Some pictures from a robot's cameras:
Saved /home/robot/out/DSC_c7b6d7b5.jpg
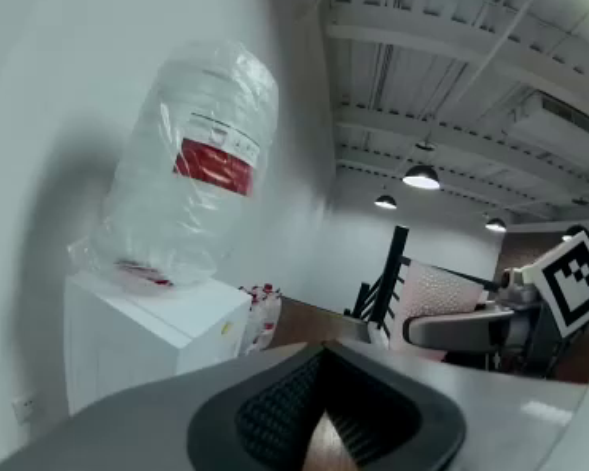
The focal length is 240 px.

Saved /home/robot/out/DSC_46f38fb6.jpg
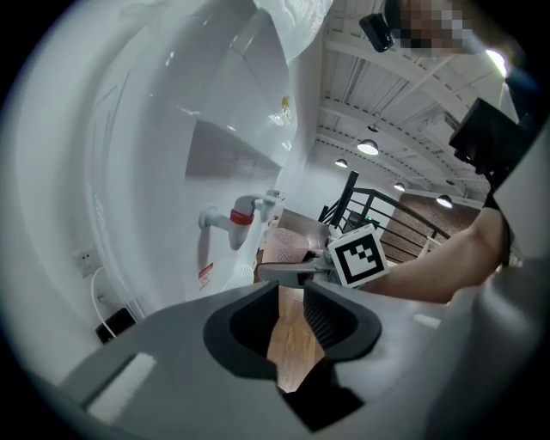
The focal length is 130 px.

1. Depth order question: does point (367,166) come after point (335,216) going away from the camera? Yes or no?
yes
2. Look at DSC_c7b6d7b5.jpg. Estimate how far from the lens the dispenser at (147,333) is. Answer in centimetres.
30.7 centimeters
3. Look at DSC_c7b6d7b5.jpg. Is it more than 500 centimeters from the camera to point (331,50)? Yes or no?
no
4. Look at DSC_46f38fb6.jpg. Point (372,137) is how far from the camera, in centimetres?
310.1 centimeters
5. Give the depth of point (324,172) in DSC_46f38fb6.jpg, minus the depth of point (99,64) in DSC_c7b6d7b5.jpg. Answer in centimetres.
448.9 centimeters
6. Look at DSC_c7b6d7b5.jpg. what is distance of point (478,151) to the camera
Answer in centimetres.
307.7 centimeters
